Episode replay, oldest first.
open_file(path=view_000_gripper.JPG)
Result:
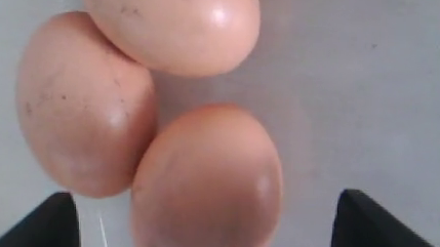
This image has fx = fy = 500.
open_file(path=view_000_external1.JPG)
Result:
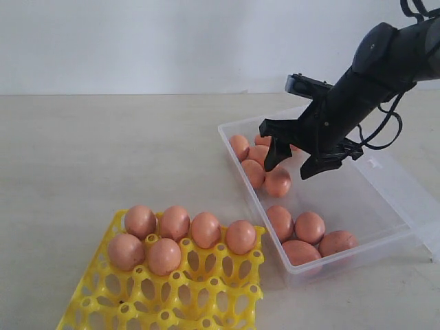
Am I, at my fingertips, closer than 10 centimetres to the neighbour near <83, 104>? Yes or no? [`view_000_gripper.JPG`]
yes

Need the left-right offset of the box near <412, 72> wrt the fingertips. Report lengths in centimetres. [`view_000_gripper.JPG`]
6.1 centimetres to the right.

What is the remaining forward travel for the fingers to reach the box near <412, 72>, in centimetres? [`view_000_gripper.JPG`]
Around 3.8 centimetres to go.

